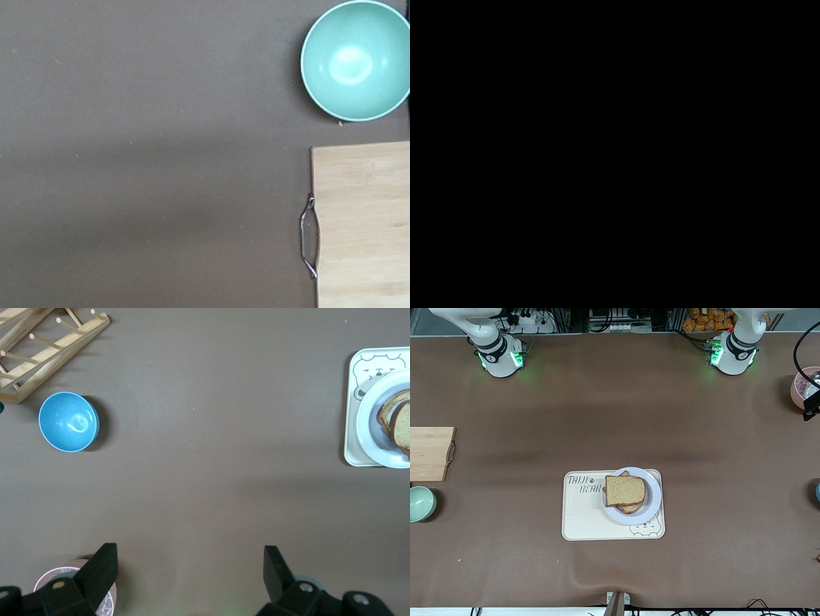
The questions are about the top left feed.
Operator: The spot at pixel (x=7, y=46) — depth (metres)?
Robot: 0.585
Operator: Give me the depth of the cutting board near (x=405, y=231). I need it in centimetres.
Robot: 56.8
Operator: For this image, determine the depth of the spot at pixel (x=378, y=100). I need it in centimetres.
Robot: 52.8
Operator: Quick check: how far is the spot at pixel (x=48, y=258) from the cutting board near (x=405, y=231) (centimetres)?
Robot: 46.9
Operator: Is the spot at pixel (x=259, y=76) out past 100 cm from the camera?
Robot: Nope
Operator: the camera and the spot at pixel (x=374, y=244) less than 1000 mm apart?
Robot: Yep
